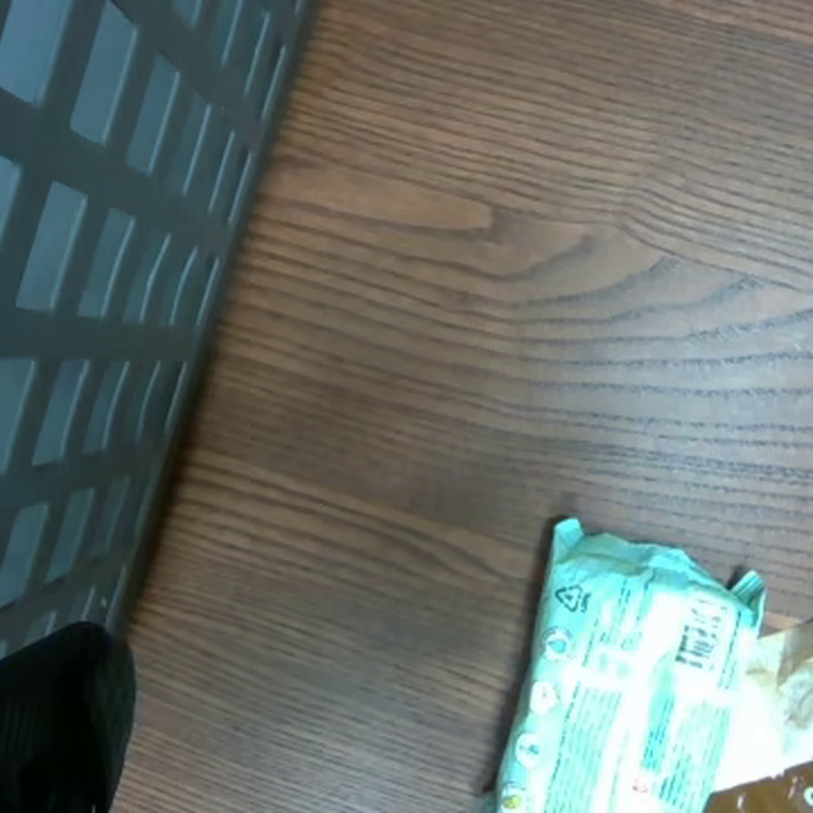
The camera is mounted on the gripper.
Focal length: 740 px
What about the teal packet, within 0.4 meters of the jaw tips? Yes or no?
Yes.
